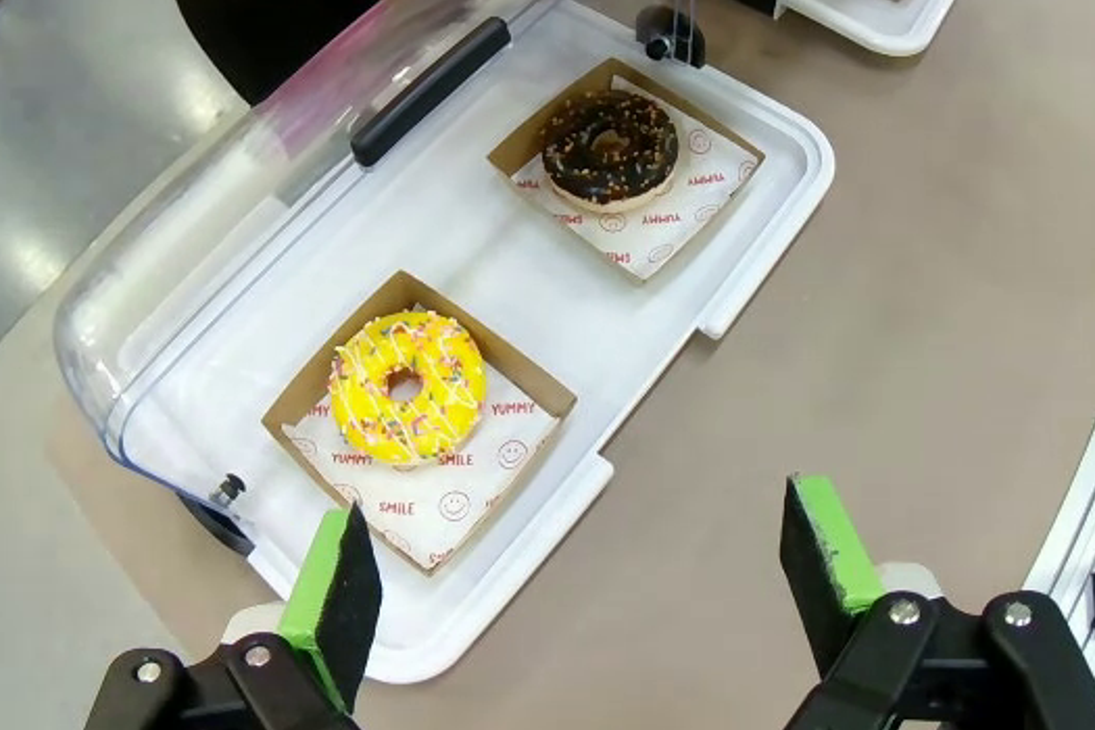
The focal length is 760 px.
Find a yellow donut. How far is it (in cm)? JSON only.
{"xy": [428, 349], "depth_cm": 43.3}
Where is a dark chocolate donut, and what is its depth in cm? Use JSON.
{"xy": [610, 142], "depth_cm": 50.5}
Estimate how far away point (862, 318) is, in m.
0.467
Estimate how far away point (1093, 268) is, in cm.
47.1
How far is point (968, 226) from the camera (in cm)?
49.4
